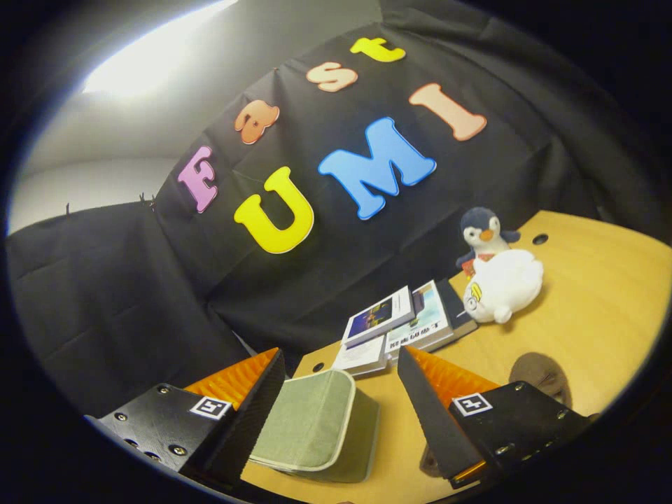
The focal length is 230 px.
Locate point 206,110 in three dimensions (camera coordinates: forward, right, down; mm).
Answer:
(1864, -1521, -1914)

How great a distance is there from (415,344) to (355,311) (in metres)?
0.481

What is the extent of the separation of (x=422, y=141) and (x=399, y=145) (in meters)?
0.088

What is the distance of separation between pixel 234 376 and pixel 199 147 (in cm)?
127.2

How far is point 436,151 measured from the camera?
2.258 ft

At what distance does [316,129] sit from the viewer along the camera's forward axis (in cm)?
77.2

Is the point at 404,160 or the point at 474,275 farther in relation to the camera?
the point at 404,160

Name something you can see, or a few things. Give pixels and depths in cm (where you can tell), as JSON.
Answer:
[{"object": "white stuffed toy", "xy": [507, 284], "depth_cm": 35.3}, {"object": "plush penguin toy", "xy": [483, 239], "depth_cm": 46.7}, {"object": "light wooden tabletop", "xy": [594, 293]}, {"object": "bright ceiling light", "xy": [147, 64]}]

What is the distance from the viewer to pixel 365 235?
2.755 feet

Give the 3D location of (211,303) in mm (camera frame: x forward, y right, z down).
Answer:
(1020, -633, 292)

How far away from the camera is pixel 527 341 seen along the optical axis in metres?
0.273

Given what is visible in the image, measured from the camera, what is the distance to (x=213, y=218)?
0.959 metres

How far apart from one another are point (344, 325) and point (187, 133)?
3.036m

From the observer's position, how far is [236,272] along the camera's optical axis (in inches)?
38.60

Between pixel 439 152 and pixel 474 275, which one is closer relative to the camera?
pixel 474 275

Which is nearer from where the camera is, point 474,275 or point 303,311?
point 474,275

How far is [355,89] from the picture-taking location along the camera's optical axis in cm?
68.7

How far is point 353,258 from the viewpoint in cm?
87.0
